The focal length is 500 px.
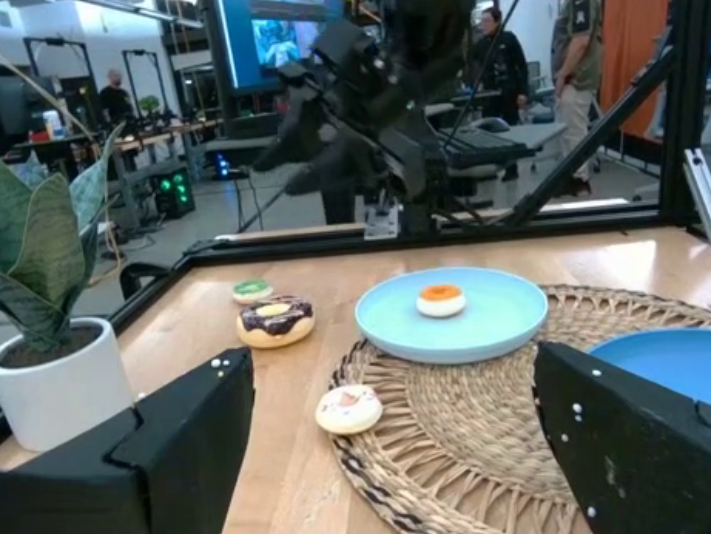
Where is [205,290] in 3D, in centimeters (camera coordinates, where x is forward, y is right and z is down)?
(68.0, -20.6, 3.3)

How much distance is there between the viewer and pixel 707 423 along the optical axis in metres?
0.07

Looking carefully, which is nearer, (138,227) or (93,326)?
(93,326)

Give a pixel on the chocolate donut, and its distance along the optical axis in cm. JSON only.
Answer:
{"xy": [275, 321], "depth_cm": 50.7}

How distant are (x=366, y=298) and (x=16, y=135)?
13.165 ft

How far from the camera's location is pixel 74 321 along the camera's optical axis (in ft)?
1.44

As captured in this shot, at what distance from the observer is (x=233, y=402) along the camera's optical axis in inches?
3.50

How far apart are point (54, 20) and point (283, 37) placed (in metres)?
4.14

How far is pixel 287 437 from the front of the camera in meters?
0.37

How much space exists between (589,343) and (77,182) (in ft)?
1.45

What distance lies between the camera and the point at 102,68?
178.00 inches

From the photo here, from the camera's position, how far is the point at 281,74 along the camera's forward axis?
458 millimetres

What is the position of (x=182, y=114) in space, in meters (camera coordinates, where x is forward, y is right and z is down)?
(4.642, -1.625, -1.428)

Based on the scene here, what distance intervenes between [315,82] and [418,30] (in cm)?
10.1

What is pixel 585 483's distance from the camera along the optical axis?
87mm

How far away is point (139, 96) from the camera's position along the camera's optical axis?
4501 mm

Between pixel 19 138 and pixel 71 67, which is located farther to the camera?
pixel 71 67
